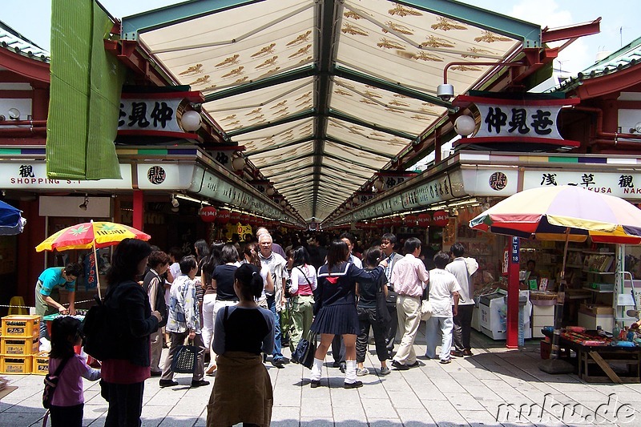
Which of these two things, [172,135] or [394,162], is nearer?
[172,135]

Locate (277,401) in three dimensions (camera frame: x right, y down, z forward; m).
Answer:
(-0.54, 2.36, 6.62)

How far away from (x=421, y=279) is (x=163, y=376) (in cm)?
422

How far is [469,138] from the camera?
980cm

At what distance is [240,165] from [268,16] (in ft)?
20.6

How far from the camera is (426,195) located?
12227mm

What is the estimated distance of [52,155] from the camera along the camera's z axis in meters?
7.26

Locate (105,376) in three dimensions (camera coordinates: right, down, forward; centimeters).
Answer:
(-177, 135, 435)

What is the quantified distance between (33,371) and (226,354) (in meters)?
4.86

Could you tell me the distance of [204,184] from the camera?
10.0 meters

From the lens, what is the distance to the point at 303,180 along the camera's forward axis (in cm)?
2814

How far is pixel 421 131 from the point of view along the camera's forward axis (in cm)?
1491

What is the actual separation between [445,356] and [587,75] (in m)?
5.99

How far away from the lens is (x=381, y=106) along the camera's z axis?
1282 centimetres

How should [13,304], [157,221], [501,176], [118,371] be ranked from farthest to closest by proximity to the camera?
[157,221], [13,304], [501,176], [118,371]

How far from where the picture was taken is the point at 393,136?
51.4 feet

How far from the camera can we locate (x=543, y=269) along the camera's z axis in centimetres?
1235

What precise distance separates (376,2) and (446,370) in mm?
5881

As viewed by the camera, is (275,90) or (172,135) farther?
(275,90)

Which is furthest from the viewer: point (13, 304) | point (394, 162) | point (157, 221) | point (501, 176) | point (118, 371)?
point (394, 162)

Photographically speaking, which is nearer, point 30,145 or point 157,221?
point 30,145

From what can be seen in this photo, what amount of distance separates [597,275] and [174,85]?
9.67m

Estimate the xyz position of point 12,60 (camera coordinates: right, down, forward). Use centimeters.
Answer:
(-573, -285, 981)
